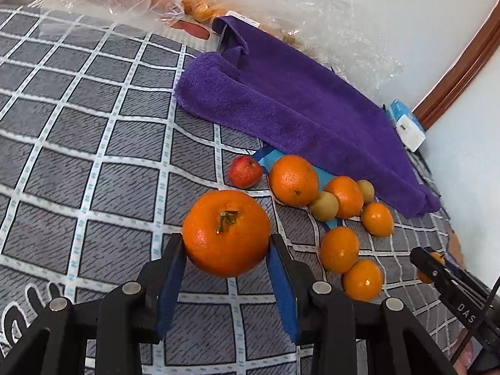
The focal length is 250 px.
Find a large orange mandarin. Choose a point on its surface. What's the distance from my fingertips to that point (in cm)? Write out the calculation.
Where the fingertips would meet: pixel (225, 241), depth ≈ 13.1 cm
Large orange mandarin: pixel (226, 229), depth ≈ 9.7 cm
Ahead = object depth - fingertip depth = 9.7 - 13.1 = -3.4 cm
Right of the fingertips ≈ 0.1 cm
Down from the fingertips ≈ -1.4 cm
Distance = sqrt(ahead^2 + right^2 + down^2) = sqrt((-3.4)^2 + 0.1^2 + (-1.4)^2) = 3.7 cm
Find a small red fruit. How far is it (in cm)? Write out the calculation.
Position in the image: (244, 171)
Opposite edges: (231, 184), (255, 160)
Size in the image = sqrt((255 - 231)^2 + (184 - 160)^2) = 34 px
Actual size ≈ 2.4 cm
Distance = focal length * actual size / size in the image = 250 * 2.4 / 34 = 17.6 cm
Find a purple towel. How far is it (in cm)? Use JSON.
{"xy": [339, 138], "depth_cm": 22.0}
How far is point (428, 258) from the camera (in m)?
0.169
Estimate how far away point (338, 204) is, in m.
0.192
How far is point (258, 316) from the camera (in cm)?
12.4
